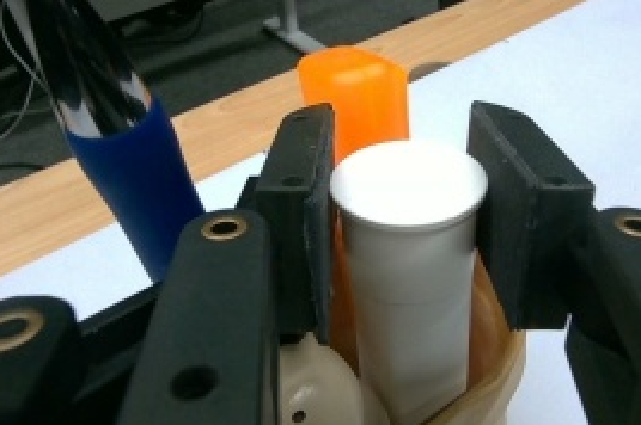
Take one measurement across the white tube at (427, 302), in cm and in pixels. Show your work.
Physical size ≈ 5.0 cm
Edges: (401, 143), (444, 407)
Size in the image = √((444 − 401)² + (407 − 143)²) = 267 px
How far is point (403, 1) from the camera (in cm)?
203.7
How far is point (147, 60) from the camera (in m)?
1.764
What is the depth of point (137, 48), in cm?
183.9
